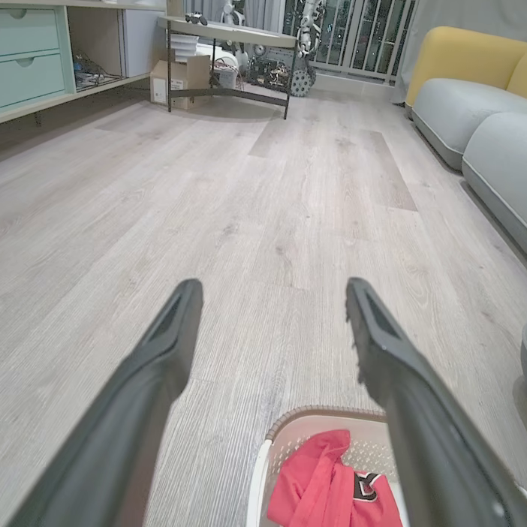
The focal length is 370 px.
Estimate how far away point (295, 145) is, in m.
1.961
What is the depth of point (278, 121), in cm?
232.2
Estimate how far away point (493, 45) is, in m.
2.529
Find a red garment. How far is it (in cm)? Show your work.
Position in the image: (327, 495)
Edge pixels: (278, 478), (386, 478)
Apparent span = 386 − 278 = 108 px
Real span ≈ 12.9 cm
Distance = focal length × real span ÷ apparent span = 370 × 12.9 ÷ 108 = 44.2 cm
